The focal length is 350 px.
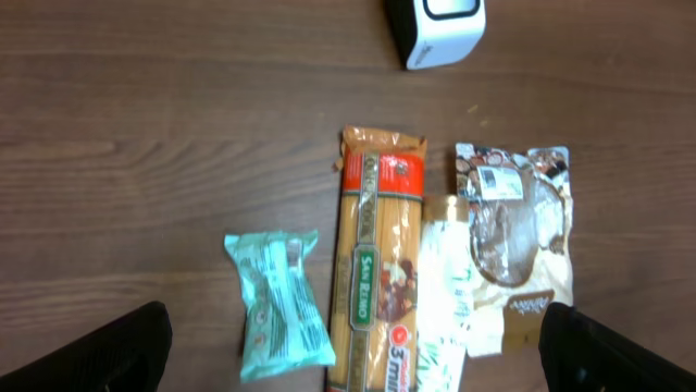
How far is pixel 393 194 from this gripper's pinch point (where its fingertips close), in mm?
262

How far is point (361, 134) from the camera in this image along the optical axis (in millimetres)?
374

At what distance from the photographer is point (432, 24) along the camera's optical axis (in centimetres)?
37.0

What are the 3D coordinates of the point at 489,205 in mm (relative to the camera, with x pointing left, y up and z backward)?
(-155, -9, -389)

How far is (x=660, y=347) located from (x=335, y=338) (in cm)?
43.8

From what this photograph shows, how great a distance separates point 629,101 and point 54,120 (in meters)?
0.713

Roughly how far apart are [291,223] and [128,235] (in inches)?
5.79

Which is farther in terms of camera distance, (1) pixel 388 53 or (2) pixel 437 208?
(1) pixel 388 53

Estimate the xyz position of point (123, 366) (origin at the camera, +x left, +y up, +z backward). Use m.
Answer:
(0.050, -0.037, -0.077)

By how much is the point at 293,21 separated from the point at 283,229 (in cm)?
23.5

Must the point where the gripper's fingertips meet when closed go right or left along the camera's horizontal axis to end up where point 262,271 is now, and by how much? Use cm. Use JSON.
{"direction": "left", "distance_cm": 7.7}

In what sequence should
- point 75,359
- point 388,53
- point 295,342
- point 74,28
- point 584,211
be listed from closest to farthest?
point 75,359 → point 295,342 → point 74,28 → point 388,53 → point 584,211

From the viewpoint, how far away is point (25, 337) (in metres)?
0.285

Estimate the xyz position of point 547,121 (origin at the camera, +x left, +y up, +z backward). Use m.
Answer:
(-0.264, 0.101, -0.468)

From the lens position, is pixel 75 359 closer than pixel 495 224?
Yes

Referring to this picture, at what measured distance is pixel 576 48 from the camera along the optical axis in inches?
19.97

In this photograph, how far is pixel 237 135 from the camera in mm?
358

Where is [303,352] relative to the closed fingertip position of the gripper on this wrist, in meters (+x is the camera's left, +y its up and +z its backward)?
(0.039, -0.102, -0.214)

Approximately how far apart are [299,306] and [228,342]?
76 millimetres

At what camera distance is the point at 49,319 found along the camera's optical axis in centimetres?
29.1

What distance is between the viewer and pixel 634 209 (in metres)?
0.482

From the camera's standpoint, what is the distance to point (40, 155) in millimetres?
310

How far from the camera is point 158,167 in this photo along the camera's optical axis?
0.333 m

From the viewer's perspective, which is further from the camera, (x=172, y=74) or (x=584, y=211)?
(x=584, y=211)

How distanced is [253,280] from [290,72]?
0.729 ft

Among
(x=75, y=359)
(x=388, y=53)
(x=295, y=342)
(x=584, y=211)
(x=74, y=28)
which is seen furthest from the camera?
(x=584, y=211)

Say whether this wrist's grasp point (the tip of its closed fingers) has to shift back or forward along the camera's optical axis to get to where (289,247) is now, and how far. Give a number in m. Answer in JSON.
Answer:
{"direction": "forward", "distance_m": 0.230}
